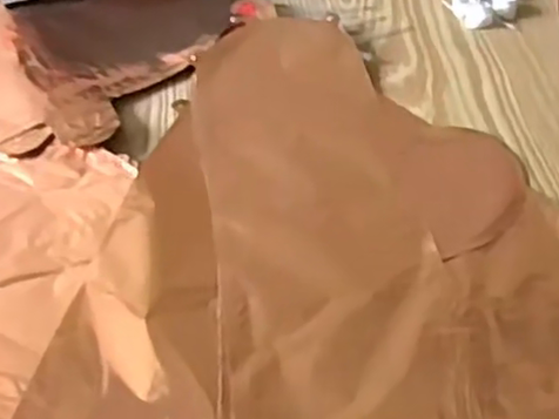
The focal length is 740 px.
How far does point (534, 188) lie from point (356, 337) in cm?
15.1

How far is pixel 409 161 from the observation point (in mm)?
483

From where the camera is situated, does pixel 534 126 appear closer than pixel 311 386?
No

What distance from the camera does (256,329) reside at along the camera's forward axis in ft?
1.414

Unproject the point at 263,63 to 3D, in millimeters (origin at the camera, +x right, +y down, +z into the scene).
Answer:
(-11, -109, 555)

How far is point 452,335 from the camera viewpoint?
0.409m

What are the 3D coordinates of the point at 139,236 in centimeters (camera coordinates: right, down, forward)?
(-8.3, 1.5, 47.6)

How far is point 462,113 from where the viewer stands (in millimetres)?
506

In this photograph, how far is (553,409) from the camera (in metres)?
0.375

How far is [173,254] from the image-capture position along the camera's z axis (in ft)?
1.529

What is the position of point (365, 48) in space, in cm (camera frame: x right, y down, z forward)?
(6.6, -12.4, 56.1)

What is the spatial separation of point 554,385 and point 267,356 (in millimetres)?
155

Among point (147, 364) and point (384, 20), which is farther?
point (384, 20)

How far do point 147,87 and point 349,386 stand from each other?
277 mm

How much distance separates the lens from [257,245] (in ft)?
1.522

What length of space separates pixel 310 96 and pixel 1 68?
23.5 cm

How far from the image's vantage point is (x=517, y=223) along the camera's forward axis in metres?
0.443

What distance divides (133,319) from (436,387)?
17.2cm

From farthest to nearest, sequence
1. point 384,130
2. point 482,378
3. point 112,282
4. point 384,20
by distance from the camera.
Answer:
point 384,20, point 384,130, point 112,282, point 482,378

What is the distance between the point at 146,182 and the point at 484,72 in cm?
25.1

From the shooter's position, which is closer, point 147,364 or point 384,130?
point 147,364

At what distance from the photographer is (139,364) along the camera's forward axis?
42.5cm

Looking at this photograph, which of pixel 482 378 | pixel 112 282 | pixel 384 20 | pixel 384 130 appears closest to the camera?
pixel 482 378
